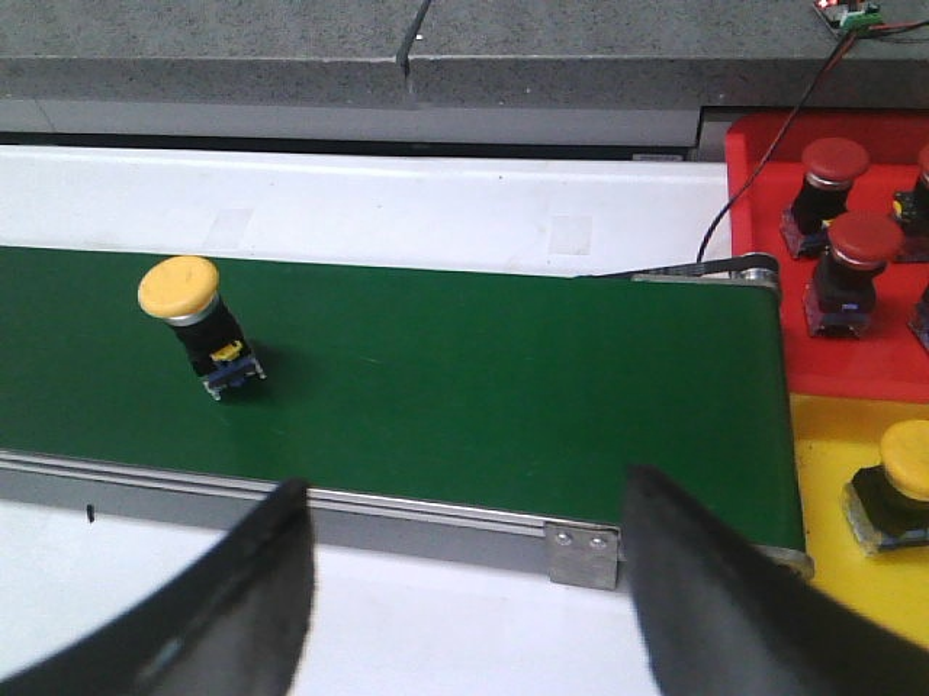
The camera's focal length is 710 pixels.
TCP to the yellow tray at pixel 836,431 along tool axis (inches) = 10.1
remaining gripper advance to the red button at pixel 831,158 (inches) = 13.7
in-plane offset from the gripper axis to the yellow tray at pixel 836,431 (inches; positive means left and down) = [-8.0, 4.7]
